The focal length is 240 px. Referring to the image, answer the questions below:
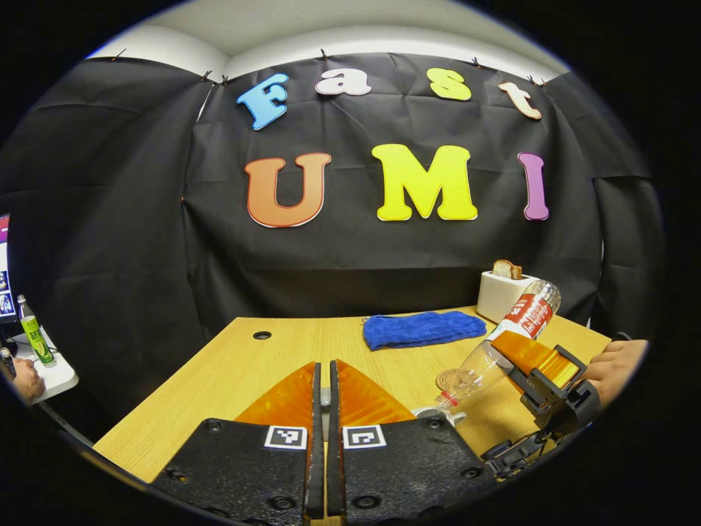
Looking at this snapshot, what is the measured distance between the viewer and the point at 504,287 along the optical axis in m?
0.56

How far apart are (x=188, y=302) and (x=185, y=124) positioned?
0.83 m

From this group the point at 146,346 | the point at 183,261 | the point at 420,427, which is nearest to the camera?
the point at 420,427

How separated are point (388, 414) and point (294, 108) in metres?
1.01

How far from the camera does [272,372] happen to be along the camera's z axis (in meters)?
0.40

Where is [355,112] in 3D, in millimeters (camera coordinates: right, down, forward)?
(36, -626, 683)

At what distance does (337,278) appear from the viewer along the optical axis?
70.3 cm

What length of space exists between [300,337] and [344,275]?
0.25 meters

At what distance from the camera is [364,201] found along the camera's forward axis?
703 millimetres

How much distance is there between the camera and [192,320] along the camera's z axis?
0.67 meters

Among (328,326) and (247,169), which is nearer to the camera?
(328,326)

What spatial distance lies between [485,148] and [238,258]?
3.272ft

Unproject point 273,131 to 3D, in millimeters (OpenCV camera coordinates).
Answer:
(-280, -576, 714)

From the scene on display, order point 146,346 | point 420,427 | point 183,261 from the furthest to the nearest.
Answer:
point 183,261
point 146,346
point 420,427

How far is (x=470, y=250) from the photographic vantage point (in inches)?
27.23

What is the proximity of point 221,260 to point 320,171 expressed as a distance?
49.0cm

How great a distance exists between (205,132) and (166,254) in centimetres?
59.6

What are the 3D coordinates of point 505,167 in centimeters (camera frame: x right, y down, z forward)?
(58.6, -39.6, 64.5)

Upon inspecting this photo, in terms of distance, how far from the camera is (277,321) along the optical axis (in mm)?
672

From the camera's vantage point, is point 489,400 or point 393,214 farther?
point 393,214

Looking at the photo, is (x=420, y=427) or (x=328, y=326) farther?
(x=328, y=326)

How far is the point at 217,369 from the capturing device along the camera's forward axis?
0.37m

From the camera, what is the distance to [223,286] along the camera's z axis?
728mm
